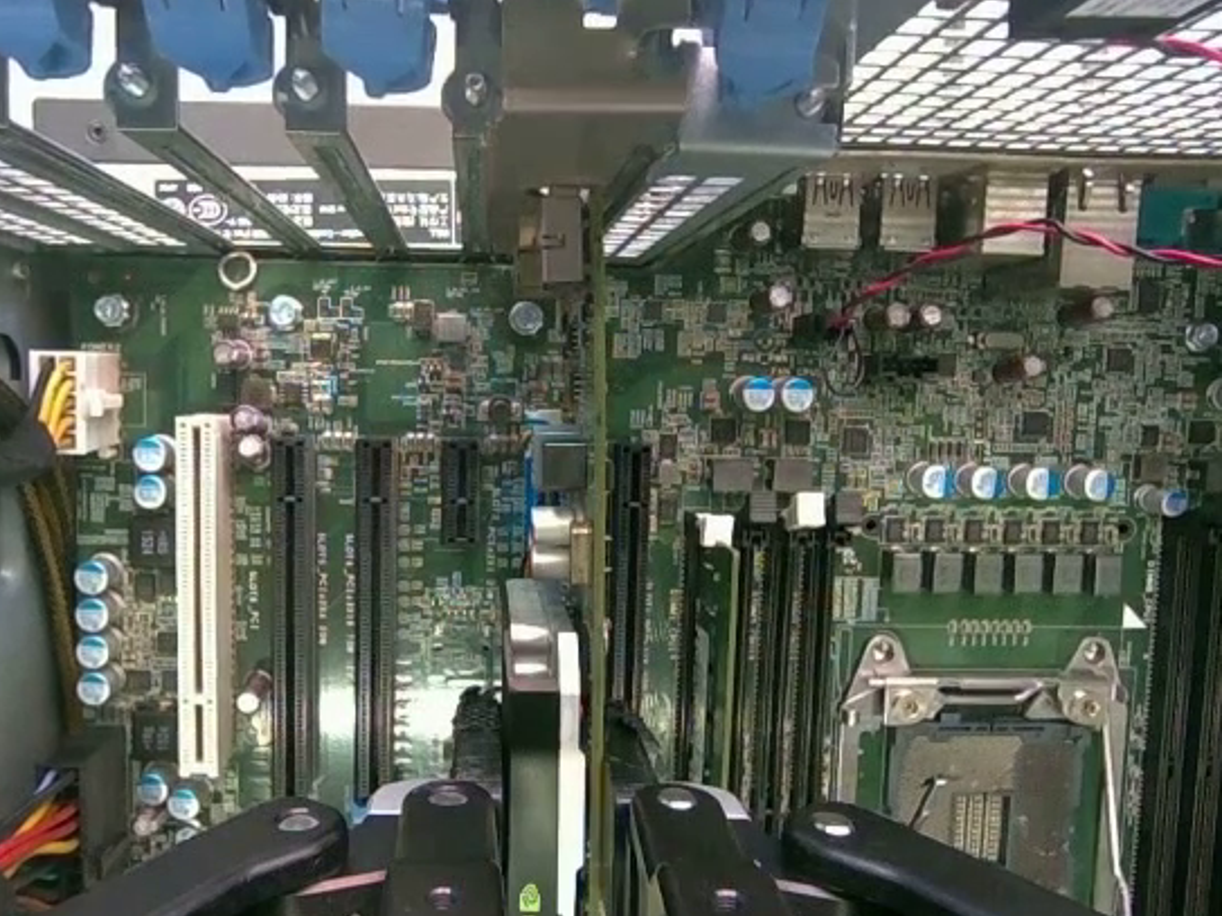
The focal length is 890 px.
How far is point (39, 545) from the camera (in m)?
0.210
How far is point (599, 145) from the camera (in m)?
0.113
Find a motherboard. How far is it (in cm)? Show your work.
Location: (894, 505)
Opposite edges: (80, 493), (1163, 559)
Size in pixels = √((1163 - 80)² + (559 - 493)²) = 1085 px
Physical size ≈ 27.5 cm
Distance = focal length · physical size / size in pixels = 890 · 27.5 / 1085 = 22.6 cm
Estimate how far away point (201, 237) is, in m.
0.192
